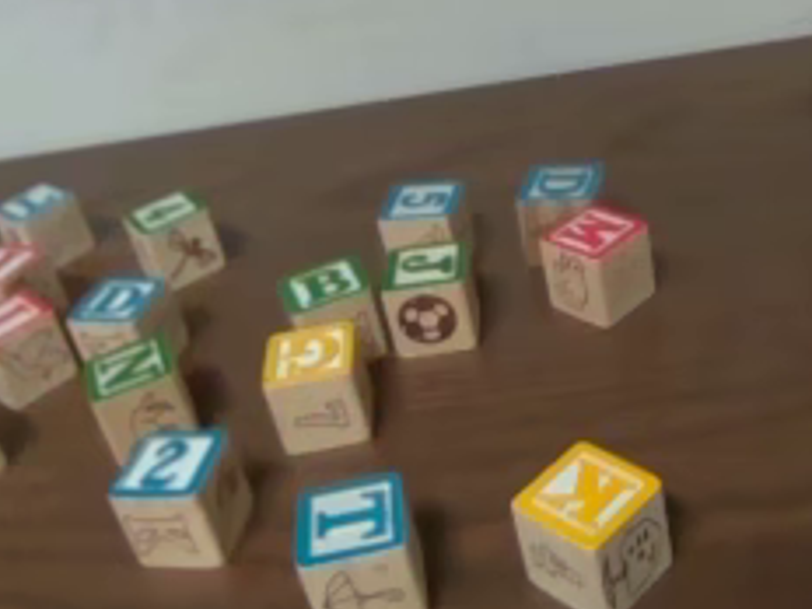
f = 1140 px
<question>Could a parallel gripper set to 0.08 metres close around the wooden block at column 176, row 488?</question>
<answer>Yes</answer>
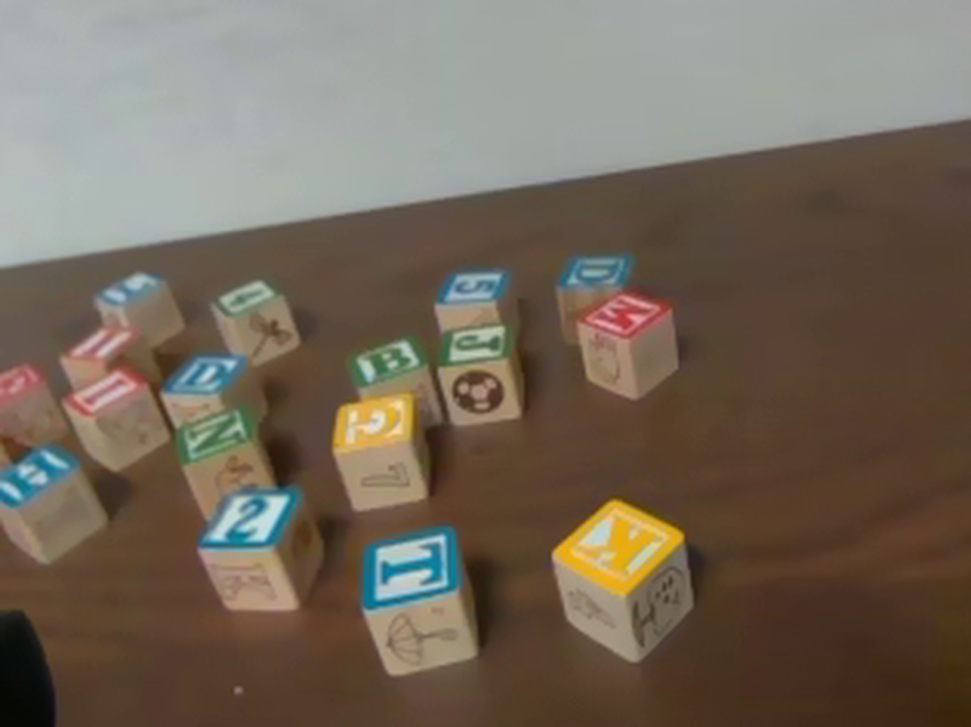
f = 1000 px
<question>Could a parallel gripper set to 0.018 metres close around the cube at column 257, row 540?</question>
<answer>No</answer>
